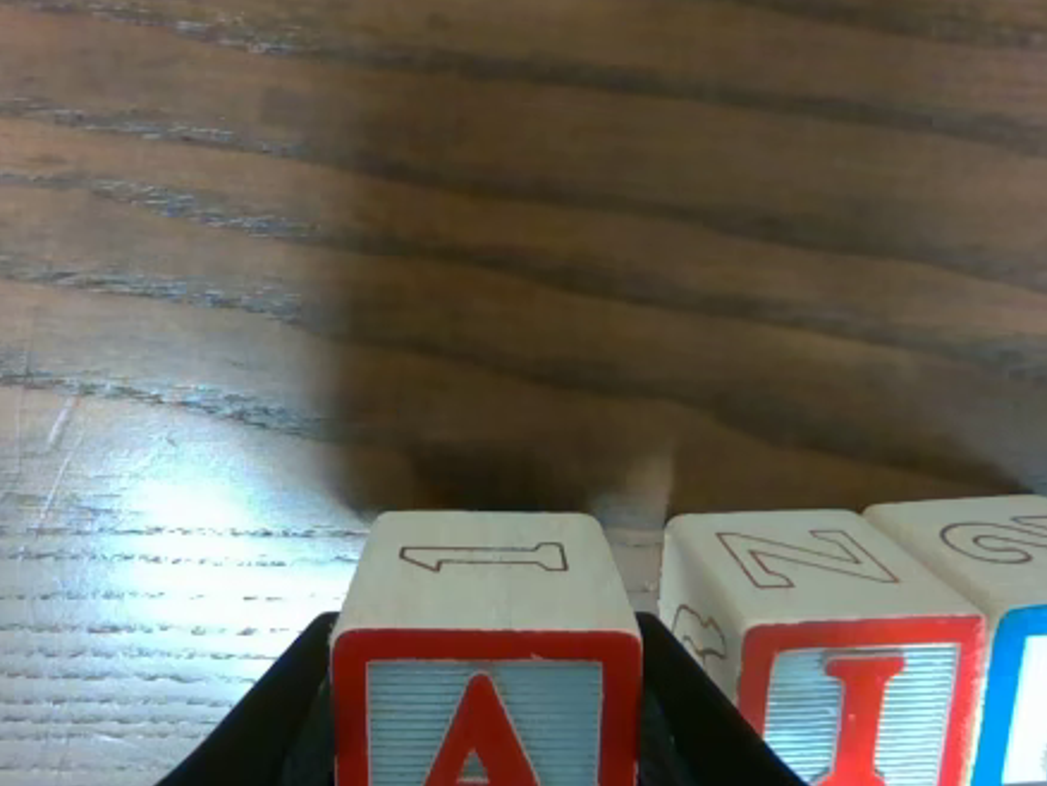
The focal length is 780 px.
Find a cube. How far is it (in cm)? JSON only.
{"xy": [486, 646], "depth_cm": 7.2}
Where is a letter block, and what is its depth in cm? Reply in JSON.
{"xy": [825, 629], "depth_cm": 8.8}
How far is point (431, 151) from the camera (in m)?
0.101
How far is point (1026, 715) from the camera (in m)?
0.092
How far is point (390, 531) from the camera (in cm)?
9.4
